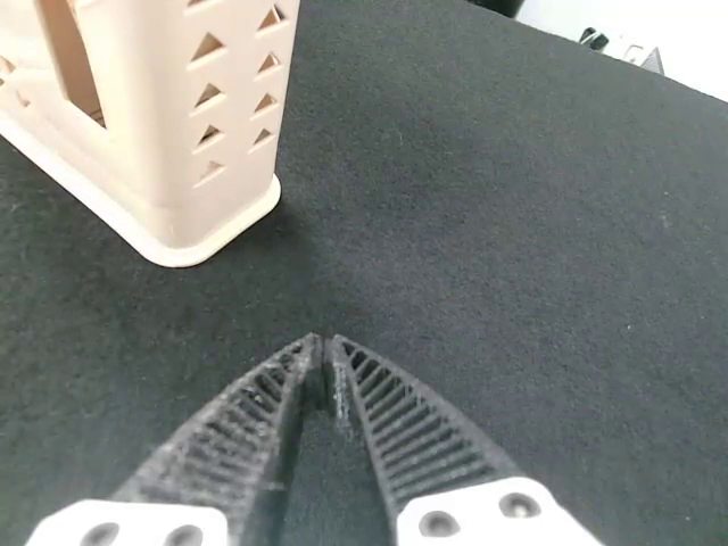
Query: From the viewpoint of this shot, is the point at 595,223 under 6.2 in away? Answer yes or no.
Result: no
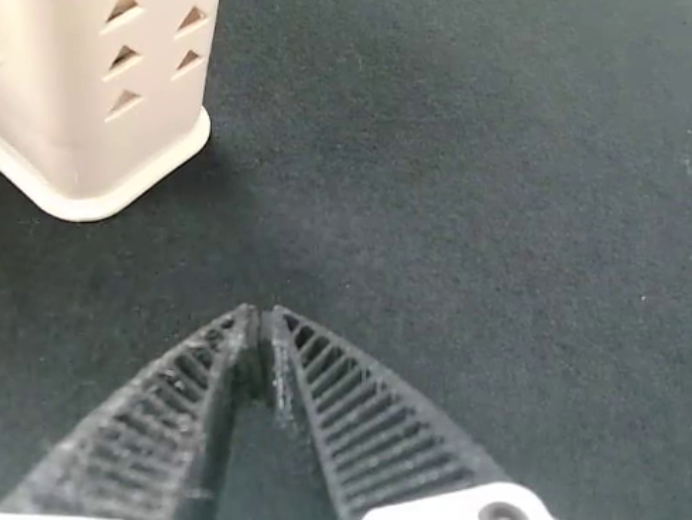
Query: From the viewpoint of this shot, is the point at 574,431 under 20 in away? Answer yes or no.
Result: yes
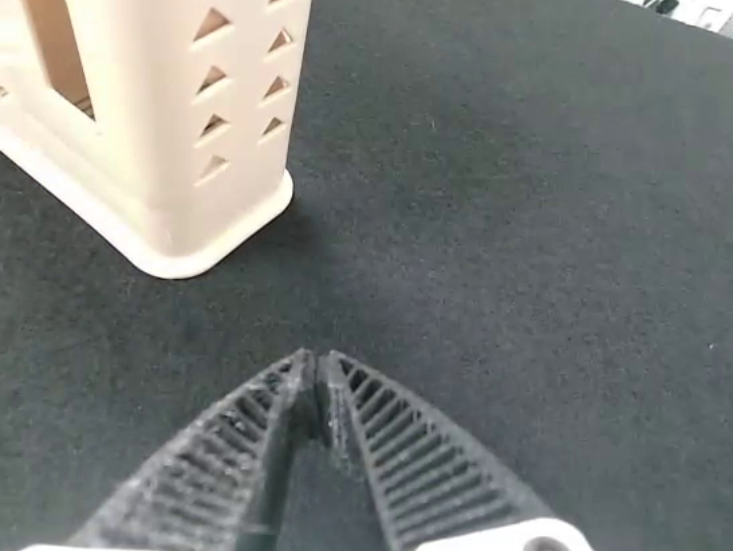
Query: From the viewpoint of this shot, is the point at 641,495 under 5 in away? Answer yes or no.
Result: no
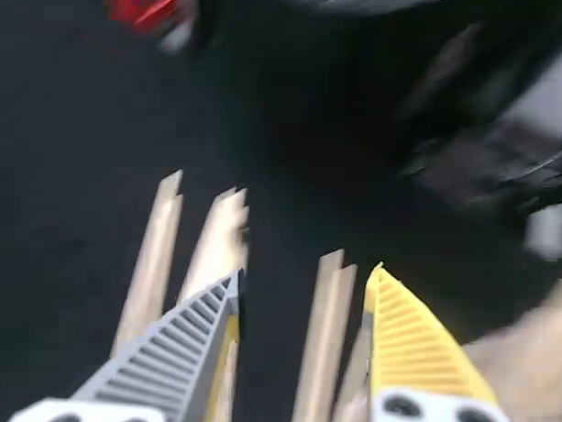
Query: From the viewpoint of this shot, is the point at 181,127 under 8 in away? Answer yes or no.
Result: no
